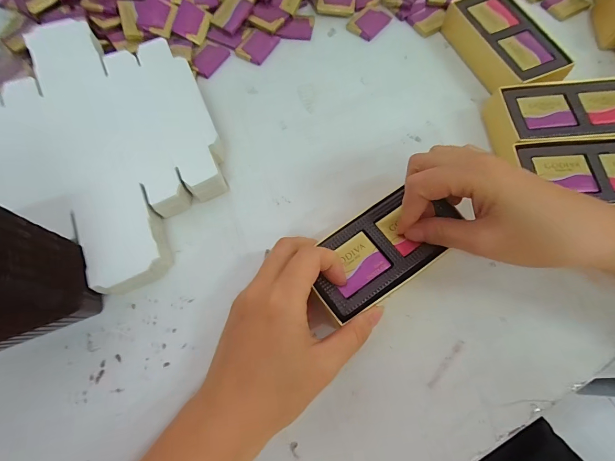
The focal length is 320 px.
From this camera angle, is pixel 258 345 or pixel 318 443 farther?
pixel 318 443

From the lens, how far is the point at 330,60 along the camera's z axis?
32.5 cm

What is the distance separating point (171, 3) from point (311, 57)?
6.14 inches

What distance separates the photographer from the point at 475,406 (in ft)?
0.696

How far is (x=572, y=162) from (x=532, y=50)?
0.373ft

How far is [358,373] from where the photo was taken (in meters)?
0.220

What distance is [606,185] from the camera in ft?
0.772

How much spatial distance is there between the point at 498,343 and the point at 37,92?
41.8cm

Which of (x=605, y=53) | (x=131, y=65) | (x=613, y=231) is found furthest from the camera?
(x=605, y=53)

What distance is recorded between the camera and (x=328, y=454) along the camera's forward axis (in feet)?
0.671

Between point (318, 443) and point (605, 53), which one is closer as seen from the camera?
point (318, 443)

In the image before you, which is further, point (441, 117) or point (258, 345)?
point (441, 117)

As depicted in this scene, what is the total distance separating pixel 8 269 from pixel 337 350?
0.184 metres

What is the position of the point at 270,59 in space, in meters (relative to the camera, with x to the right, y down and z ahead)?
(-0.038, -0.174, 0.330)

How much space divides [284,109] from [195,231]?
143 millimetres

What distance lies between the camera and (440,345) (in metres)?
0.225

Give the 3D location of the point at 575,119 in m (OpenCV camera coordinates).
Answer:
(0.213, -0.088, 0.256)

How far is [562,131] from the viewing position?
25.4 centimetres

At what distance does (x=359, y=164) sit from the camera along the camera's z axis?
0.946 ft

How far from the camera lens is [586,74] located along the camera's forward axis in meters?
0.315

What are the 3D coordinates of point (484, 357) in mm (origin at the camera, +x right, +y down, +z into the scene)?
(123, 88, 225)

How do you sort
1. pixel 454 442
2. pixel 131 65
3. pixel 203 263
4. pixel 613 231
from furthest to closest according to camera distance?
pixel 131 65 > pixel 203 263 > pixel 454 442 > pixel 613 231

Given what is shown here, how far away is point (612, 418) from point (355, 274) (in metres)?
1.052
